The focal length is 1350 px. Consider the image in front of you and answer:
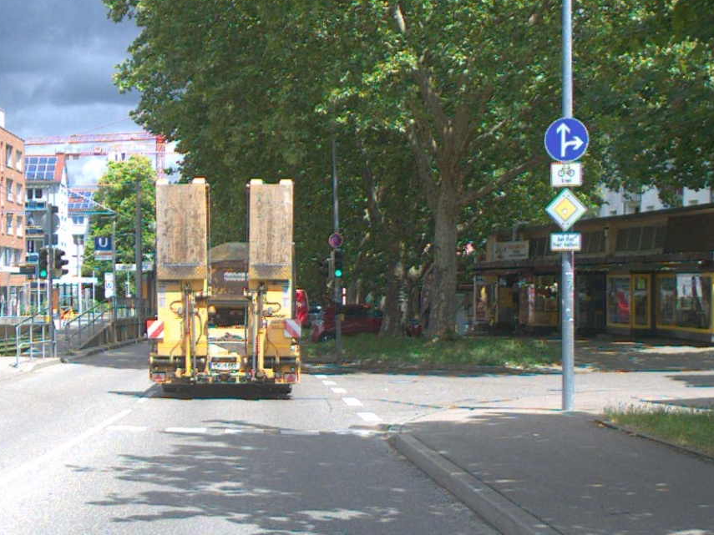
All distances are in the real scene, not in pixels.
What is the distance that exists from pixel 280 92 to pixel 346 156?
27.6 ft

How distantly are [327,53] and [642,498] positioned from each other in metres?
22.7

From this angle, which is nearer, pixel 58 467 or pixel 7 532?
pixel 7 532

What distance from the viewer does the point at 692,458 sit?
12.6m

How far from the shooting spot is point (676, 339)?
43.2 metres

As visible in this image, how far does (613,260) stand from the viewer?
45.7 m

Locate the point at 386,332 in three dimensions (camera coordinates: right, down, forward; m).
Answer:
(0.97, 2.09, 45.95)

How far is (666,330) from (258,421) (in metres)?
27.3

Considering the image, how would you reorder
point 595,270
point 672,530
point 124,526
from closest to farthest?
point 672,530
point 124,526
point 595,270

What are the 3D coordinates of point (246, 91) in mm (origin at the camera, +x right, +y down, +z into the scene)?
(-2755, -4205, 33759)

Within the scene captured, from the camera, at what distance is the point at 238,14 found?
110ft

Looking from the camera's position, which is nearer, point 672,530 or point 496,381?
point 672,530

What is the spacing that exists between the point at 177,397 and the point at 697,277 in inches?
856

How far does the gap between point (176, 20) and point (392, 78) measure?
8.44 meters

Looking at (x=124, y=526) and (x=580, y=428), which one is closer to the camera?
(x=124, y=526)

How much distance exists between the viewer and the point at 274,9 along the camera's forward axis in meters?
32.1

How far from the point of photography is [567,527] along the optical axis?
29.0ft

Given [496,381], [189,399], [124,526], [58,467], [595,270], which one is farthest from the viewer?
[595,270]

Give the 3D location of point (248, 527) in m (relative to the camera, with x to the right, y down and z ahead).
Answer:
(-0.77, 1.75, 9.48)

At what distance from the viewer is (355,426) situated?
60.1 feet

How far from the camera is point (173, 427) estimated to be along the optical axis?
17.5 metres

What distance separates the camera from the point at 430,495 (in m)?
11.4

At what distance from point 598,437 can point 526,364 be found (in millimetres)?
20759
